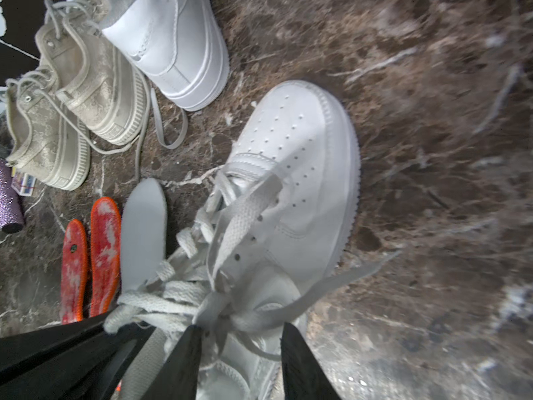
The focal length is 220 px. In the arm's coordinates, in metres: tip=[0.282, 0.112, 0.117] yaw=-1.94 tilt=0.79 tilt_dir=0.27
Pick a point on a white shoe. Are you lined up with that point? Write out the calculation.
White shoe: pixel (258, 252)
Where the gripper would land, going straight down: (305, 288)
Gap right in the picture ≈ -0.008 m
Gap up in the picture ≈ 0.030 m
Picture right, in the arm's axes = (cos(yaw), sin(yaw)) = (cos(-1.94), sin(-1.94)) = (-0.361, -0.933)
Picture up, in the arm's axes = (-sin(yaw), cos(yaw)) = (0.933, -0.361)
Move = gap right × picture right + gap up × picture up = -0.008 × (-0.361, -0.933) + 0.030 × (0.933, -0.361) = (0.031, -0.003) m
Goal = tip + move = (0.282, 0.112) + (0.031, -0.003) = (0.313, 0.109) m
Length of the move = √(0.031² + (-0.003)²) = 0.031 m
Lined up (within 0.02 m)? 0.031 ≥ 0.02, so no
